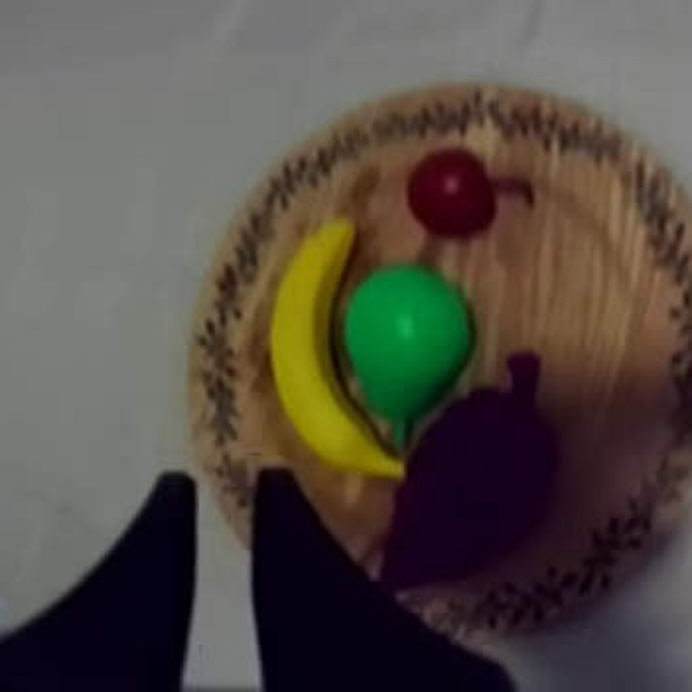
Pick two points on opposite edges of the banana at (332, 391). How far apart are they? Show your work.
Real size ≈ 13.0 cm
Edges: (302, 245), (349, 470)
Size in pixels = √((349 − 302)² + (470 − 245)²) = 230 px
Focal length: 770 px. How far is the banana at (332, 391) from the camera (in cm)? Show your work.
Depth = focal length × real size / size in pixels = 770 × 13.0 / 230 = 43.5 cm
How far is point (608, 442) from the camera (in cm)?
34.8
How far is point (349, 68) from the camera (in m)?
0.491
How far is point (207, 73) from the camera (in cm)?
55.3
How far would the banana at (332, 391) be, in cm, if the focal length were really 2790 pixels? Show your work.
Depth = focal length × real size / size in pixels = 2790 × 13.0 / 230 = 157.7 cm
